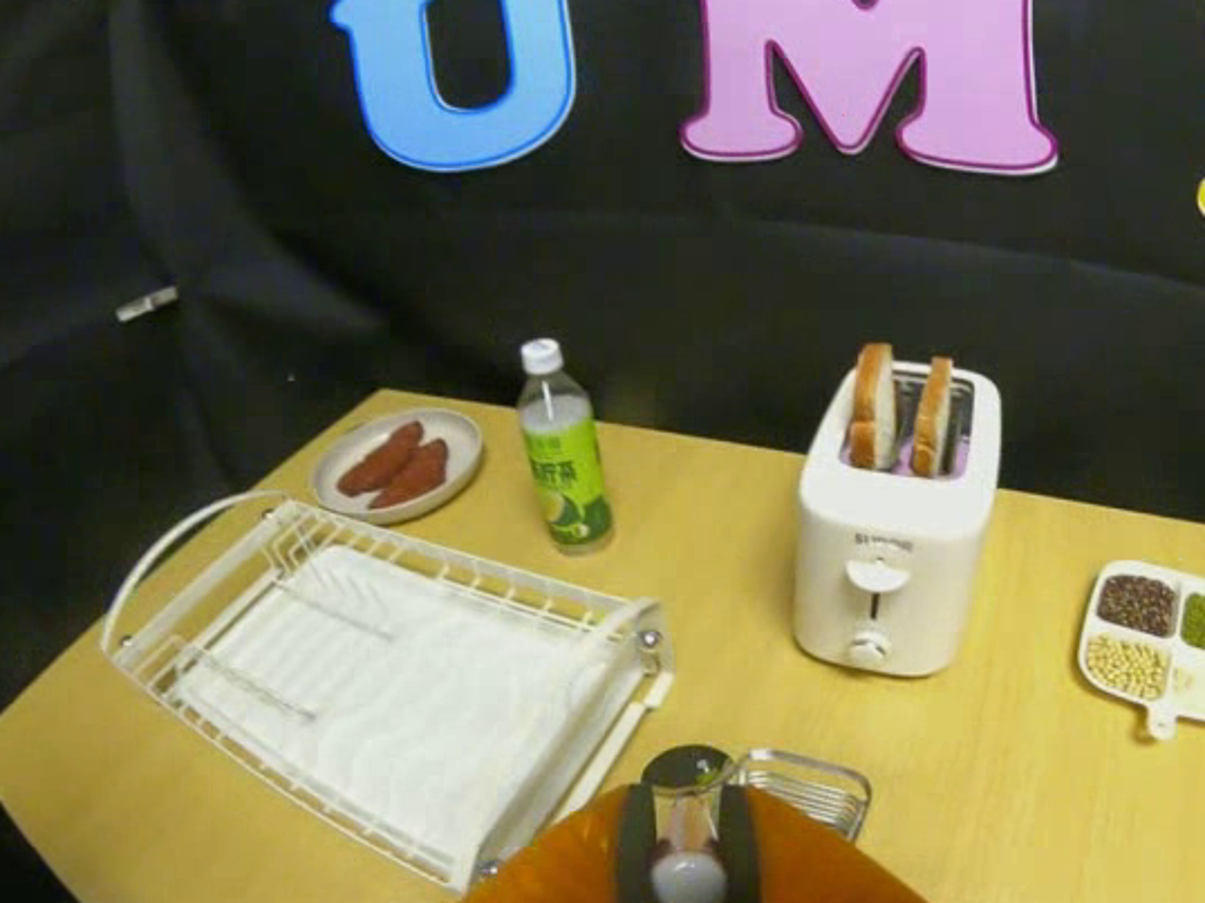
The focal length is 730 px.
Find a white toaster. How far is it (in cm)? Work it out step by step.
Position in the image: (897, 525)
Endpoints: (801, 516), (986, 526)
Span in the image = sqrt((986 - 801)**2 + (526 - 516)**2) = 185 px
Physical span ~ 11.0 cm
Depth = focal length * physical span / span in the image = 730 * 11.0 / 185 = 43.4 cm
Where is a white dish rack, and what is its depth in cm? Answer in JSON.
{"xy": [386, 673], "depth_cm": 51.2}
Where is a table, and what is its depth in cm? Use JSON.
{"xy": [1080, 783], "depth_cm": 38.9}
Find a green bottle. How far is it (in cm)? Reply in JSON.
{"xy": [563, 449], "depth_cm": 55.6}
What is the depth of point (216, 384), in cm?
97.0
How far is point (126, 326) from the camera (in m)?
0.82
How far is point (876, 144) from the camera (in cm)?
55.9
